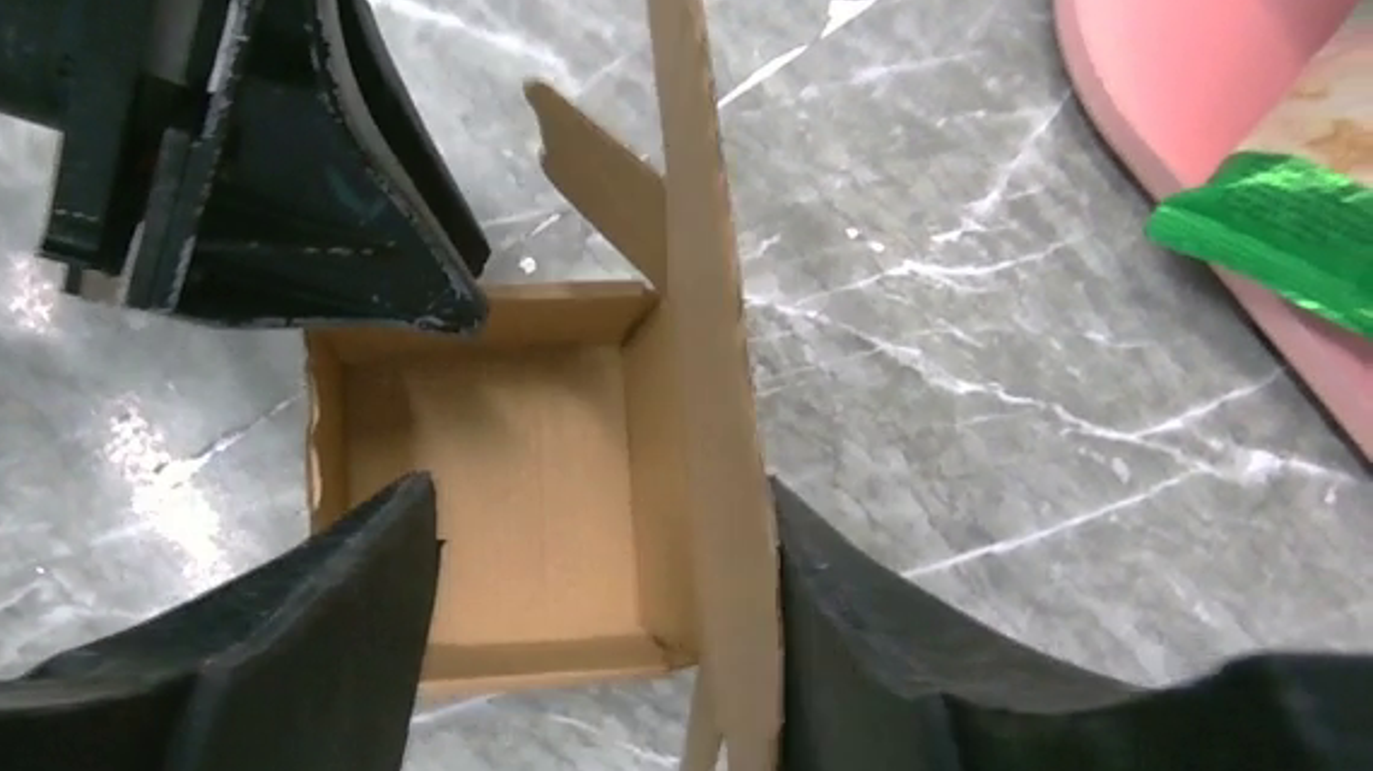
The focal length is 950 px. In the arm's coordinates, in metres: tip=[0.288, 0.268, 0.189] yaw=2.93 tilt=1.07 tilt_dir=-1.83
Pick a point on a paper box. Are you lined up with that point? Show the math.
Paper box: pixel (584, 434)
Spot straight below the gripper: (565, 534)
Gap right in the picture ≈ 0.006 m
Gap up in the picture ≈ 0.034 m
Picture right, in the arm's axes = (cos(yaw), sin(yaw)) = (cos(2.93), sin(2.93)) = (-0.978, 0.210)
Picture up, in the arm's axes = (-sin(yaw), cos(yaw)) = (-0.210, -0.978)
Move = gap right × picture right + gap up × picture up = 0.006 × (-0.978, 0.210) + 0.034 × (-0.210, -0.978) = (-0.013, -0.032) m
New position = tip + move = (0.288, 0.268) + (-0.013, -0.032) = (0.275, 0.236) m
Length of the move = √((-0.013)² + (-0.032)²) = 0.035 m
Lined up (within 0.02 m)? 0.035 ≥ 0.02, so no
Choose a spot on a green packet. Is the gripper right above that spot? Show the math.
Green packet: pixel (1285, 222)
Spot straight below the gripper: (565, 534)
Gap right in the picture ≈ 0.233 m
Gap up in the picture ≈ 0.101 m
Picture right, in the arm's axes = (cos(yaw), sin(yaw)) = (cos(2.93), sin(2.93)) = (-0.978, 0.210)
Picture up, in the arm's axes = (-sin(yaw), cos(yaw)) = (-0.210, -0.978)
Move = gap right × picture right + gap up × picture up = 0.233 × (-0.978, 0.210) + 0.101 × (-0.210, -0.978) = (-0.249, -0.050) m
New position = tip + move = (0.288, 0.268) + (-0.249, -0.050) = (0.039, 0.218) m
Length of the move = √((-0.249)² + (-0.050)²) = 0.254 m
Lined up (within 0.02 m)? 0.254 ≥ 0.02, so no
